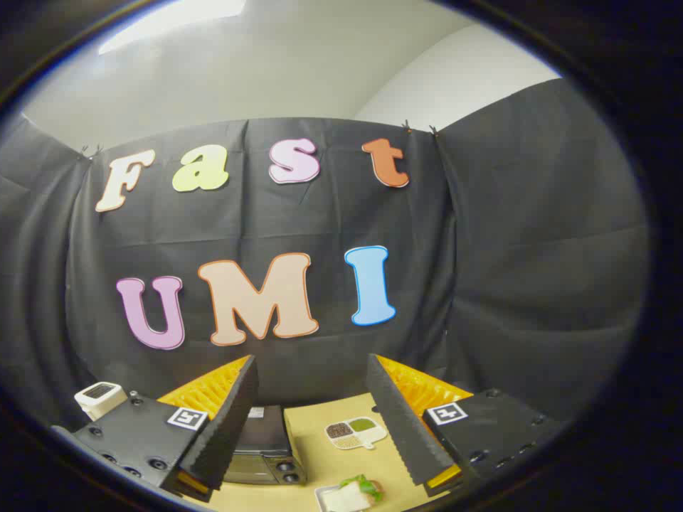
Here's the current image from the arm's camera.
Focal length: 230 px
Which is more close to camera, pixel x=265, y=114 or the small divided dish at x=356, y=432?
small divided dish at x=356, y=432

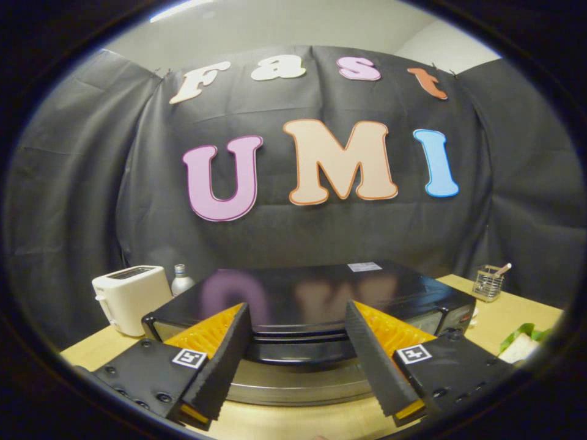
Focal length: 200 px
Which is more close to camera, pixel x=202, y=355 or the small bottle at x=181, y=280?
pixel x=202, y=355

